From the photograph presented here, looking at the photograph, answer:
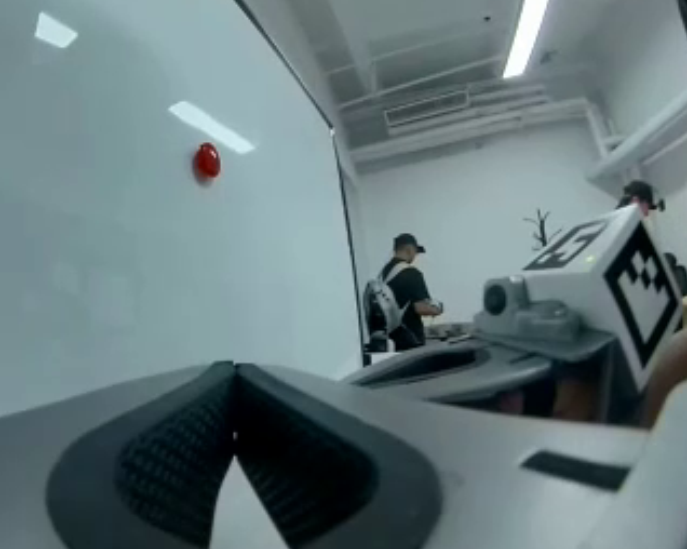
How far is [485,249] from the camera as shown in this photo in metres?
3.668

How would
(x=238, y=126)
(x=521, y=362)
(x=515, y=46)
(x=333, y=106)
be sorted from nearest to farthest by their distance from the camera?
(x=521, y=362) < (x=238, y=126) < (x=515, y=46) < (x=333, y=106)

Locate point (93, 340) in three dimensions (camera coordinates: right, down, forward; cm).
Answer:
(-12.4, 4.1, 13.8)

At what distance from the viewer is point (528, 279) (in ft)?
0.645

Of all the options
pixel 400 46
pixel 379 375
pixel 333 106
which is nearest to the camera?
pixel 379 375

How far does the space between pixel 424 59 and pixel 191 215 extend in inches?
137.44

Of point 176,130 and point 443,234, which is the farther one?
point 443,234

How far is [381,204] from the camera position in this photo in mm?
3834

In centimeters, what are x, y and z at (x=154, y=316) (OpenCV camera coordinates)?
(-11.5, 3.1, 18.3)

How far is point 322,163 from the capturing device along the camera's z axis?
66.4cm

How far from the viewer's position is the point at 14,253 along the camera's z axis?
94 millimetres

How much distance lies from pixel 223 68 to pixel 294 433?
348 mm

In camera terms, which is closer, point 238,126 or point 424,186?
point 238,126

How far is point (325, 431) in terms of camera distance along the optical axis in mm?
83

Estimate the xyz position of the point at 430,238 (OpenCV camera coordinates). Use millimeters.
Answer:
(970, -373, 3739)

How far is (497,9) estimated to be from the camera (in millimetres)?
2391

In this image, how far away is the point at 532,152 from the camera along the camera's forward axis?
11.672ft

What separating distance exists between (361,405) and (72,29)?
0.236m

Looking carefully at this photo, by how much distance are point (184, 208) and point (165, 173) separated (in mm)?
31

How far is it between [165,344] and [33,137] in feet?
0.488

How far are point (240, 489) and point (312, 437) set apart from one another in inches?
8.43

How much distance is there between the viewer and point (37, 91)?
96mm

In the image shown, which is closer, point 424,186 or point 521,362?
point 521,362
